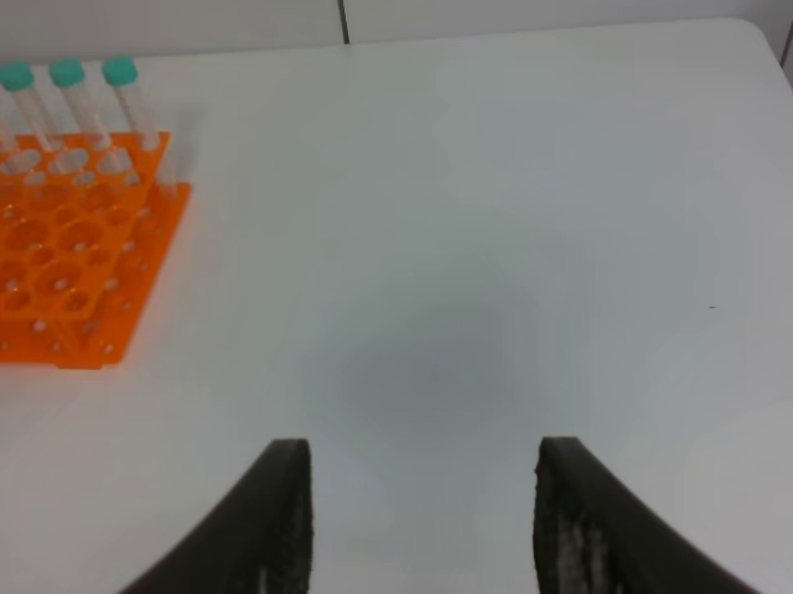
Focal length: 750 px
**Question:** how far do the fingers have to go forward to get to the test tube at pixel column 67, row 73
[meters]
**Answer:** 0.398 m

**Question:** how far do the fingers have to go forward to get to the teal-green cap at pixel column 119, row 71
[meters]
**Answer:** 0.393 m

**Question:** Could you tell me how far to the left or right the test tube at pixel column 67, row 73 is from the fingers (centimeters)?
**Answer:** left 19.6 cm

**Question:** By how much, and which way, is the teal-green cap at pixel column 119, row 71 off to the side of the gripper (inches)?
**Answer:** left 6.4 in

